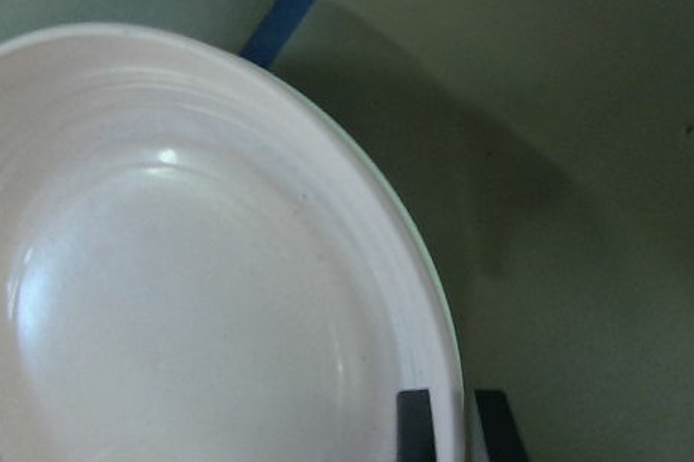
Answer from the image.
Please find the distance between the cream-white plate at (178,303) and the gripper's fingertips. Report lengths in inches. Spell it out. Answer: four inches
